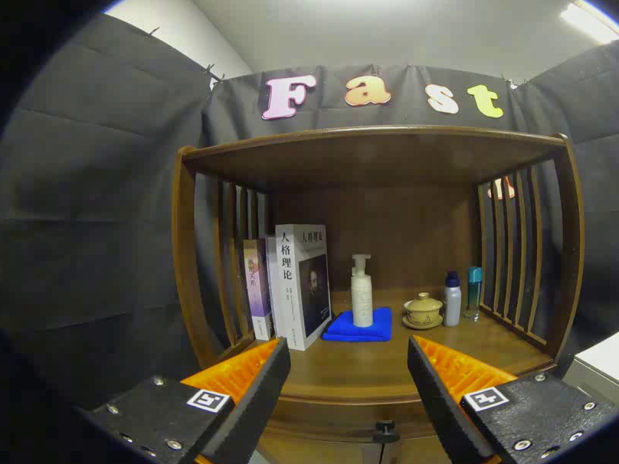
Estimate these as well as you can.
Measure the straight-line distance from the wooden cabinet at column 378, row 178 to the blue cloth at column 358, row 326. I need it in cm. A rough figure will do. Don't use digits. thirty-six centimetres
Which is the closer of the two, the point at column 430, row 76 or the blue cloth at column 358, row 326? the blue cloth at column 358, row 326
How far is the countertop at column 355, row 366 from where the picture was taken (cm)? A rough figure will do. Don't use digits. thirty-five centimetres
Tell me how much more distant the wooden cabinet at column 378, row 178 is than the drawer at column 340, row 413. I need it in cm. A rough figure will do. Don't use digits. twenty-five centimetres
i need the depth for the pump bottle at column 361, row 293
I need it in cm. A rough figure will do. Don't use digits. forty-nine centimetres
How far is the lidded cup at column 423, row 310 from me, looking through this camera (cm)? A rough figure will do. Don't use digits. forty-four centimetres
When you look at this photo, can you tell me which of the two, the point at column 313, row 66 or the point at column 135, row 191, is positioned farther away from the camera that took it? the point at column 313, row 66
